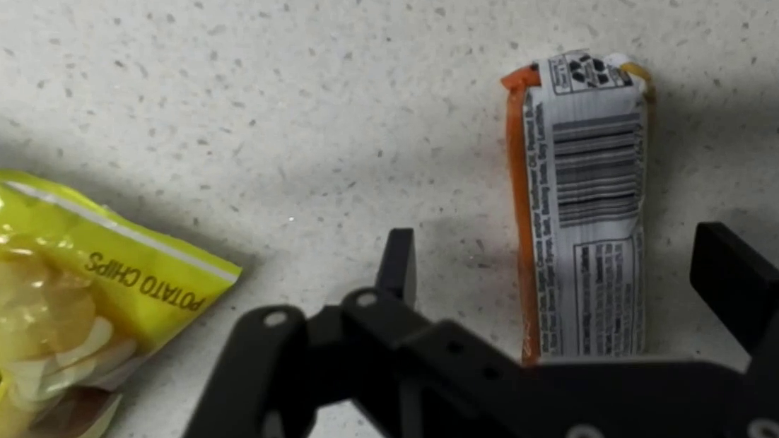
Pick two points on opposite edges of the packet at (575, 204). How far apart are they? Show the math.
Physical size ~ 3.8 cm
Endpoints: (515, 209), (642, 200)
Size in pixels = sqrt((642 - 515)**2 + (209 - 200)**2) = 127 px
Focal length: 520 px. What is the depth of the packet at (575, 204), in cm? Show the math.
Distance = focal length * physical size / size in pixels = 520 * 3.8 / 127 = 15.6 cm
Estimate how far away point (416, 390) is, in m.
0.092
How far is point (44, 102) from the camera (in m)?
0.160
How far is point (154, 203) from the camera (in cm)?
17.3
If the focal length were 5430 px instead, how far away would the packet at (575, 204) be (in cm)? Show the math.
Distance = focal length * physical size / size in pixels = 5430 * 3.8 / 127 = 162.5 cm
